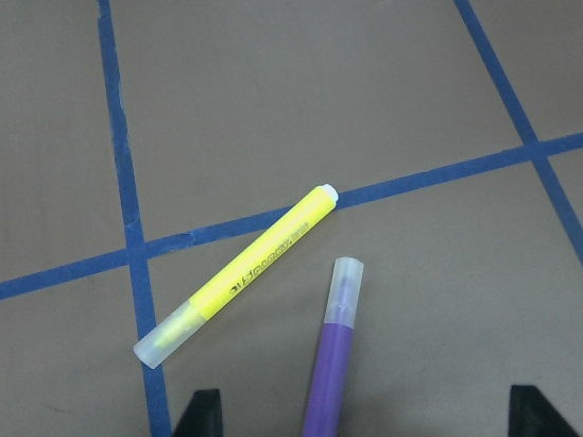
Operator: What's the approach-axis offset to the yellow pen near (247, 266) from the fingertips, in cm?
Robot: 10 cm
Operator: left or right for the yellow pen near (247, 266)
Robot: left
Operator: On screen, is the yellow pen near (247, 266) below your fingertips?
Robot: no
